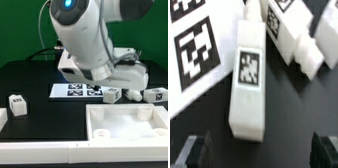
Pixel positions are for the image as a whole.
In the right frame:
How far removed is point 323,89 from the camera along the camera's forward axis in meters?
0.142

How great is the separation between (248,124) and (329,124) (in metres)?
0.093

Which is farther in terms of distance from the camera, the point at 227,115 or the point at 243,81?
the point at 227,115

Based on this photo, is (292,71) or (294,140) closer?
(294,140)

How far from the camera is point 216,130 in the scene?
127 millimetres

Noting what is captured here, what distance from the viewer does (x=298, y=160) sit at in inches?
4.78

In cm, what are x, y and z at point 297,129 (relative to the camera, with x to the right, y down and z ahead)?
(4.6, 2.9, 12.9)

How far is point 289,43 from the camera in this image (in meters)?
0.132

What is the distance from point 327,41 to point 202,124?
150mm

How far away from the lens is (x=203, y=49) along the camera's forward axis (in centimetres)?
15.1

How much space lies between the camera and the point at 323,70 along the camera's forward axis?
14.8 centimetres

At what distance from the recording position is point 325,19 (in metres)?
0.131

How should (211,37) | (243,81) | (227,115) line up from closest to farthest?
(243,81), (227,115), (211,37)

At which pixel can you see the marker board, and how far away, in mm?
(196, 52), 149 mm

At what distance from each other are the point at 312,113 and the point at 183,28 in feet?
0.567

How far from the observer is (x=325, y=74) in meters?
0.147

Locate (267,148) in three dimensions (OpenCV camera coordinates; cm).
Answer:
(1.3, 3.9, 12.4)
